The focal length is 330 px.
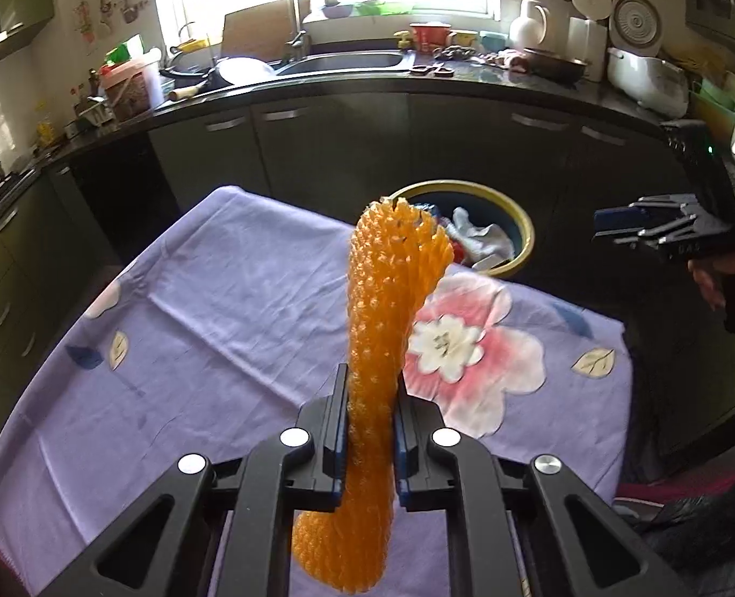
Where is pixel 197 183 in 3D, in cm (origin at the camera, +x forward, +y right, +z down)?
(92.6, -54.9, -36.9)

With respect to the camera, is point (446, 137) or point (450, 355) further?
point (446, 137)

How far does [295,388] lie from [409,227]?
0.193 meters

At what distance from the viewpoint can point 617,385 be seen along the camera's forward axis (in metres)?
0.227

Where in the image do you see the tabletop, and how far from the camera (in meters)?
(220, 317), 0.310 meters

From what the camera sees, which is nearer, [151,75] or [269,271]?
[269,271]

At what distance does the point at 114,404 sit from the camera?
0.247 m

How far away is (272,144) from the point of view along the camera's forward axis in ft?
2.597

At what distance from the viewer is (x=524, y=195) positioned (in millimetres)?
776

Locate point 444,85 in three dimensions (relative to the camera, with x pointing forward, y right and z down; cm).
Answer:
(60.2, 16.9, -46.7)

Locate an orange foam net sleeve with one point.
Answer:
(388, 327)

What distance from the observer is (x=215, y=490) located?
0.195 feet

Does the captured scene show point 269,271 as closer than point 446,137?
Yes

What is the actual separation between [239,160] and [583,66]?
3.346 ft

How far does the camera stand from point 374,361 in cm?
9.7

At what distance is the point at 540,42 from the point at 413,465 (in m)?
1.156

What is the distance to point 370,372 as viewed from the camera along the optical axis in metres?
0.096

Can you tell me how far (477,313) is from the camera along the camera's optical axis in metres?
0.293

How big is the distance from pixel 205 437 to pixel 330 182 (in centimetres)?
76.6
